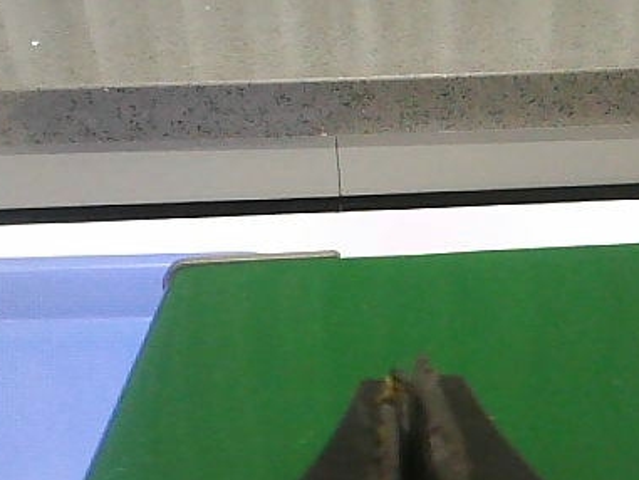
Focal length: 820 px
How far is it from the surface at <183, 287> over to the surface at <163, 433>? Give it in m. Approximately 0.092 metres.
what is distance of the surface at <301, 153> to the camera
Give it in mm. 563 millimetres from the camera.
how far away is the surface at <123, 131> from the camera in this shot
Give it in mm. Roughly 561 millimetres.
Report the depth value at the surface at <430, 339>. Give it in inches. The surface at <430, 339> sits about 12.6 inches away.
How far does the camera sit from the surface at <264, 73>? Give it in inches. About 21.7 inches from the camera.
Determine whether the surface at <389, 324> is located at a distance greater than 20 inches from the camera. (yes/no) no
